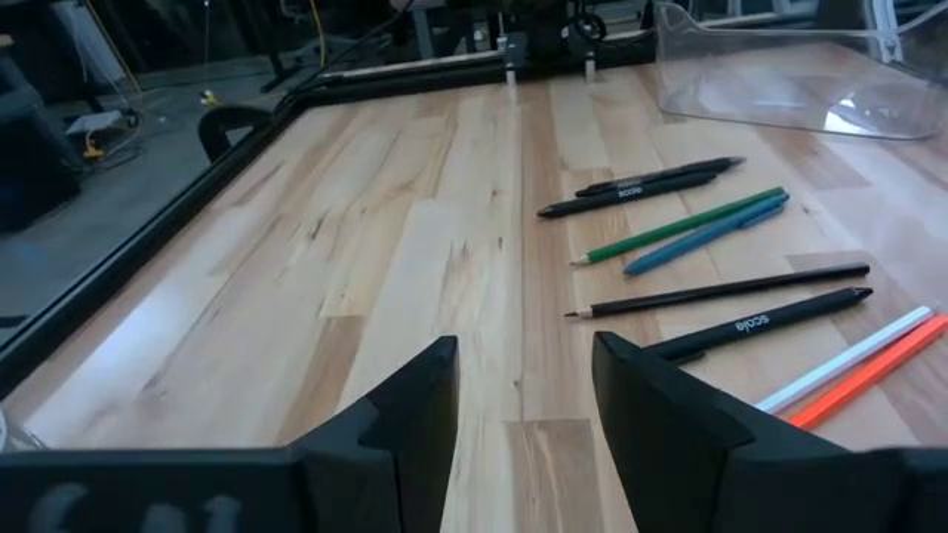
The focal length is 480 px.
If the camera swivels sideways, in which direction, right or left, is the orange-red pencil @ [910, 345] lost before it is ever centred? left
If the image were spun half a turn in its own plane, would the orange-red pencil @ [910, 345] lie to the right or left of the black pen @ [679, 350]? left
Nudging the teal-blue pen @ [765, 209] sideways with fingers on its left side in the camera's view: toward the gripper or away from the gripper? away from the gripper
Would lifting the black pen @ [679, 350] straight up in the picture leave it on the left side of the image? no
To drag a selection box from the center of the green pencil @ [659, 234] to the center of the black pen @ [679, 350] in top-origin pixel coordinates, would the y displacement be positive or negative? positive
